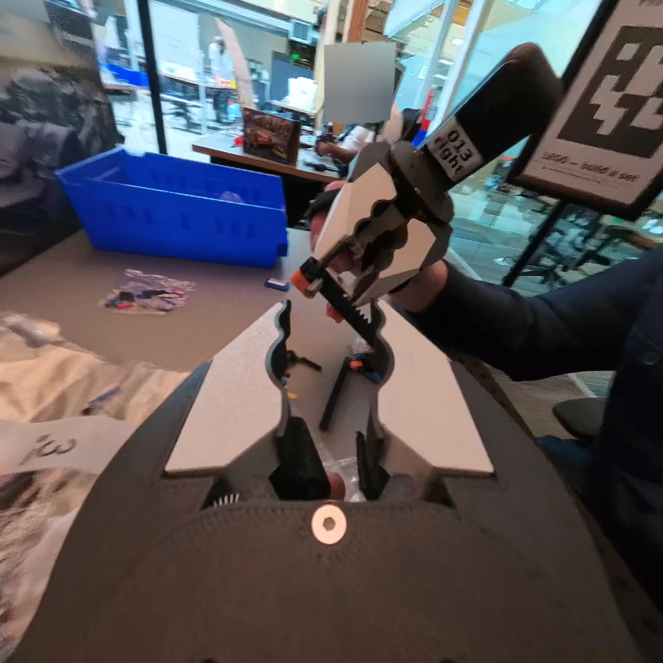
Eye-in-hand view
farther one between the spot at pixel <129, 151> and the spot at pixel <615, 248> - the spot at pixel <615, 248>
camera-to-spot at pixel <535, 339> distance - 36 centimeters
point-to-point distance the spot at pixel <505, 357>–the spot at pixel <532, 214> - 445 centimeters
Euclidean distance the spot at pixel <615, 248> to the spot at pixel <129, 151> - 373 centimeters
